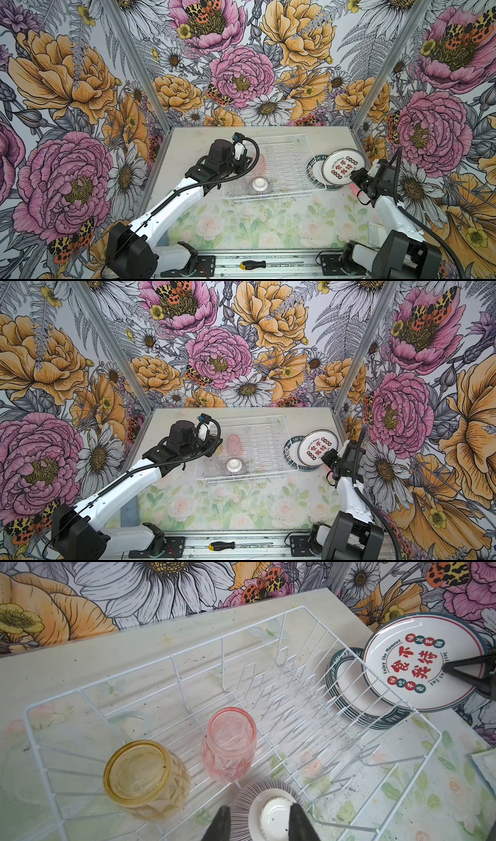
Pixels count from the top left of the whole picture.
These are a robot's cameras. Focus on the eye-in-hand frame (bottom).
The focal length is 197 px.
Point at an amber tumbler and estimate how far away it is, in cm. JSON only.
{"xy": [145, 779], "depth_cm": 19.9}
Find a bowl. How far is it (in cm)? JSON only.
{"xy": [266, 834], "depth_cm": 22.3}
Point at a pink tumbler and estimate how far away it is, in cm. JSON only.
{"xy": [228, 745], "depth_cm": 23.2}
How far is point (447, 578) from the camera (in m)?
0.496
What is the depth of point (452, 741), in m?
0.469
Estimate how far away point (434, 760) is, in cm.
43.0
